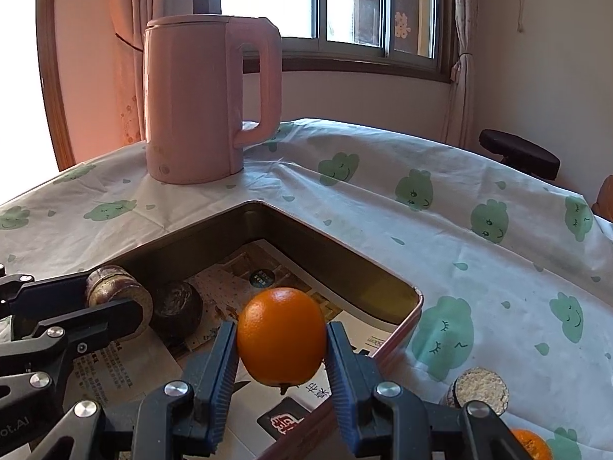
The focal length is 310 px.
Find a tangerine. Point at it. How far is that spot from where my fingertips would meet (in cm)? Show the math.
Where the fingertips would meet: at (281, 335), depth ≈ 12.9 cm
Tangerine: at (281, 340), depth ≈ 10.3 cm
Ahead = object depth − fingertip depth = 10.3 − 12.9 = -2.6 cm
Right of the fingertips ≈ 0.0 cm
Down from the fingertips ≈ -0.6 cm
Straight-line distance = √(ahead² + right² + down²) = √((-2.6)² + 0.0² + (-0.6)²) = 2.7 cm
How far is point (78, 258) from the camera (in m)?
0.250
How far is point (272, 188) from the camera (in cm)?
34.9
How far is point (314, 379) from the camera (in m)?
0.159
